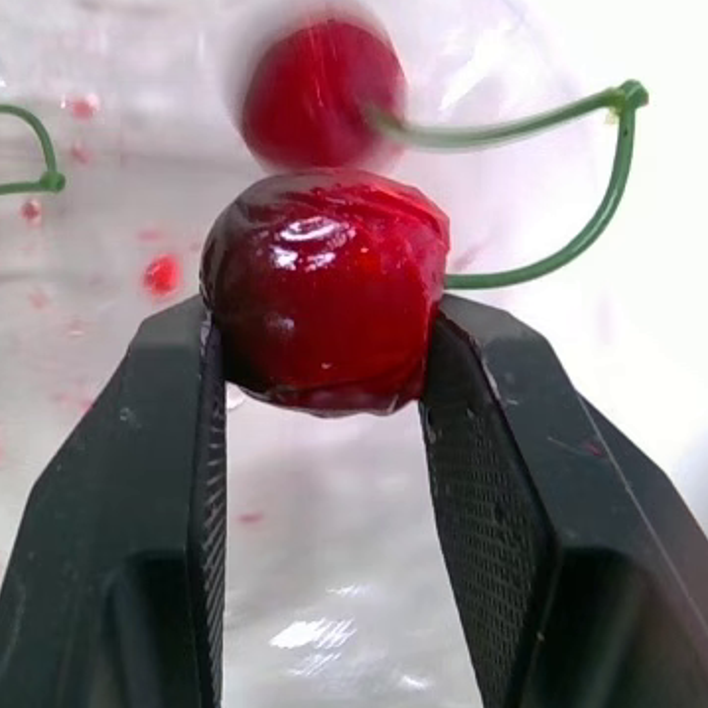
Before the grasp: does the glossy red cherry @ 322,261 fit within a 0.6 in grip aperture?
no
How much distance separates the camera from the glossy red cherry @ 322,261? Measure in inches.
3.3 in
